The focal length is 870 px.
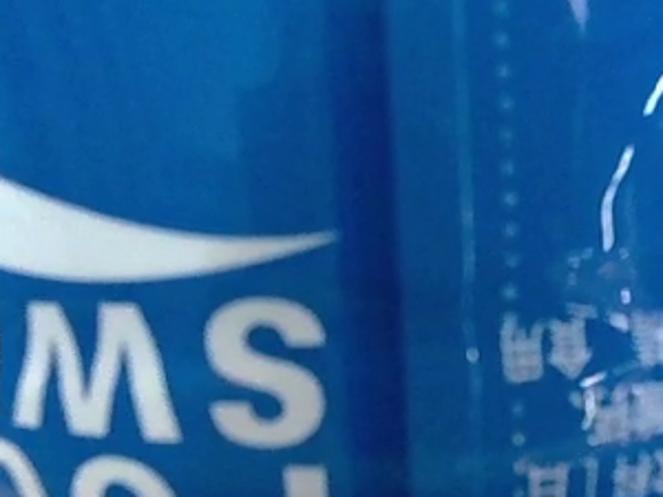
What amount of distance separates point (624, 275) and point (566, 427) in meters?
0.010

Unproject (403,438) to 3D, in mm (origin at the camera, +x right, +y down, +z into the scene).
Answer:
(4, 12, 52)

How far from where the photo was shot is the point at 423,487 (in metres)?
0.053

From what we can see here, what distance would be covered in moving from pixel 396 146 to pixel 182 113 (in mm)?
13

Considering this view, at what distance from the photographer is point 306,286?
5.3 cm

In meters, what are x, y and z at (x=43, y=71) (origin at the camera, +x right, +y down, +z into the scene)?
(-0.018, -0.011, 0.056)

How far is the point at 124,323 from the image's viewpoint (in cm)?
5.5

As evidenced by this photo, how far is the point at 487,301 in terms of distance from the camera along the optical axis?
0.170 feet

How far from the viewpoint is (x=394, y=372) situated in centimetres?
5.2

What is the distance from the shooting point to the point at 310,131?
52mm

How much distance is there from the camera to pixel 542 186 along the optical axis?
5.2cm

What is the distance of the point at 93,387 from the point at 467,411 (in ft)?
0.078

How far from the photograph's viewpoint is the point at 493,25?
0.169ft

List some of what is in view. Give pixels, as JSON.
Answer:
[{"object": "blue-labelled clear plastic bottle", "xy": [401, 199]}]
